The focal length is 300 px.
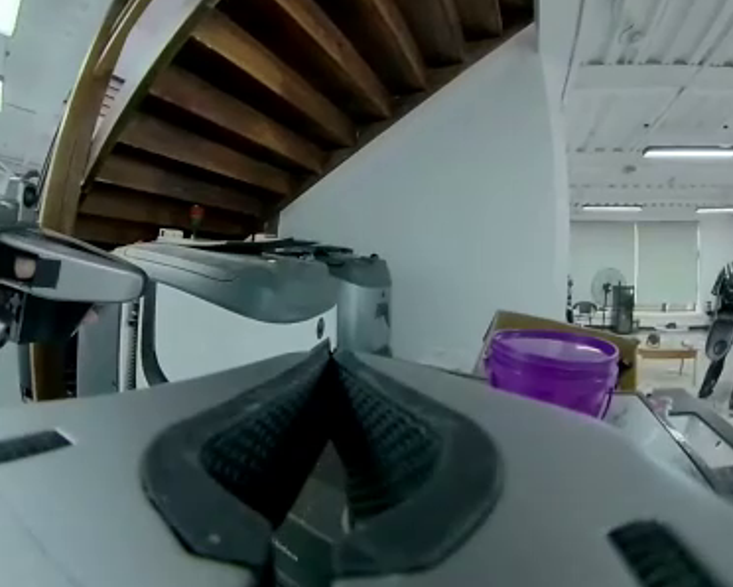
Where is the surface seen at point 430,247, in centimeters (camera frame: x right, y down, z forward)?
(35.8, -24.8, 163.6)

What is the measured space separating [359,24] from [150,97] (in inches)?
37.28

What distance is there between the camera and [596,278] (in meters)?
4.72

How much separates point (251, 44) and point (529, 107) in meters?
1.47

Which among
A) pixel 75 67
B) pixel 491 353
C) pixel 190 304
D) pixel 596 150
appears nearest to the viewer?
pixel 491 353

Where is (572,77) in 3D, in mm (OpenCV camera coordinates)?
(1444, -1326, 1439)

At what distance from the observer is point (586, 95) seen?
1.70 metres

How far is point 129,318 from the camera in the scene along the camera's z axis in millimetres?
561

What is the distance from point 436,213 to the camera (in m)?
1.59

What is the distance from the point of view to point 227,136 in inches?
50.05

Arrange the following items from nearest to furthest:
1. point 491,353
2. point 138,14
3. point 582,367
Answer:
point 582,367, point 491,353, point 138,14

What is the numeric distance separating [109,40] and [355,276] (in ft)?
5.46

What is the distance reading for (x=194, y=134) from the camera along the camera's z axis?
3.789 ft

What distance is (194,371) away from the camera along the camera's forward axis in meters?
0.54

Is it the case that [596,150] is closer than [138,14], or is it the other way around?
[138,14]

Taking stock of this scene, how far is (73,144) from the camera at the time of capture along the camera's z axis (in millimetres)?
852

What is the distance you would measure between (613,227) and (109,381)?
6426 mm

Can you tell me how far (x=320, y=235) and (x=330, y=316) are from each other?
113.8 cm

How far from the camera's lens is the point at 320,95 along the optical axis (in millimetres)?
1284

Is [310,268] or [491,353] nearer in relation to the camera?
[491,353]

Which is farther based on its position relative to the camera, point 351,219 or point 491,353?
point 351,219

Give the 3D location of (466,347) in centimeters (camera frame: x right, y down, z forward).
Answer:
(54.8, 31.2, 167.6)

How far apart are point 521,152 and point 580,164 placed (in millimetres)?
3016
